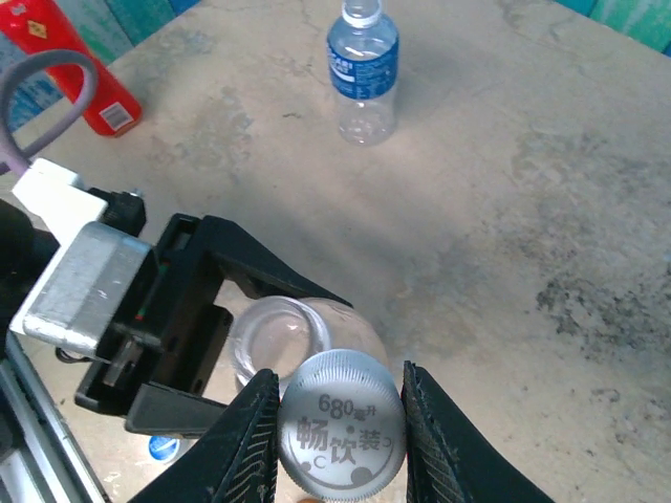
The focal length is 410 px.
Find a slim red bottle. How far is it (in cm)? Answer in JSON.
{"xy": [36, 25], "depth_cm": 35.9}
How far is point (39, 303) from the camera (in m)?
0.126
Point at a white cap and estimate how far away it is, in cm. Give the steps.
Pixel: (341, 421)
Opposite edges: (278, 424), (404, 424)
Size in pixels = 404 − 278 = 126 px
Real size ≈ 2.7 cm
Depth = focal length × real size / size in pixels = 410 × 2.7 / 126 = 8.8 cm
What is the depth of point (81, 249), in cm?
13.3
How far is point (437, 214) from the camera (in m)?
0.407
